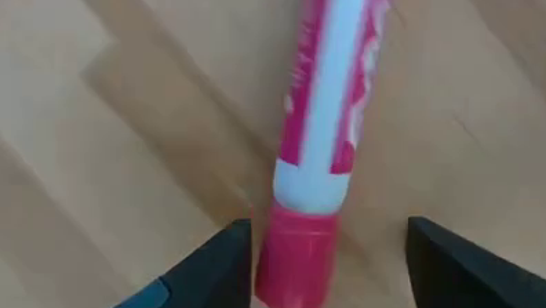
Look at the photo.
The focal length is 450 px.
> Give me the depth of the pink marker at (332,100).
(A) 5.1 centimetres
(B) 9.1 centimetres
B
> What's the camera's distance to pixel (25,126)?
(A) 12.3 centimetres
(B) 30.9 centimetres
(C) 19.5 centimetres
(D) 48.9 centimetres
A
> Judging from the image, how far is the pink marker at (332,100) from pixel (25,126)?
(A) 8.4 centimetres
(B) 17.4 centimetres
A
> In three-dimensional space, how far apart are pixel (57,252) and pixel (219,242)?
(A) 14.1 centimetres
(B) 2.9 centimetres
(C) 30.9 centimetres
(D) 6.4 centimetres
D
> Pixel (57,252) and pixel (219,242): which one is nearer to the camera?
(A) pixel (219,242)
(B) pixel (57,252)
A
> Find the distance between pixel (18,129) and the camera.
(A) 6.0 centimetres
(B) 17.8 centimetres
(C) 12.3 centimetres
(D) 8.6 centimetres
C
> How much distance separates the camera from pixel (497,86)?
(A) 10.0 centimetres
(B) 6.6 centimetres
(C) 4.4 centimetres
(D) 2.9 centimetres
A
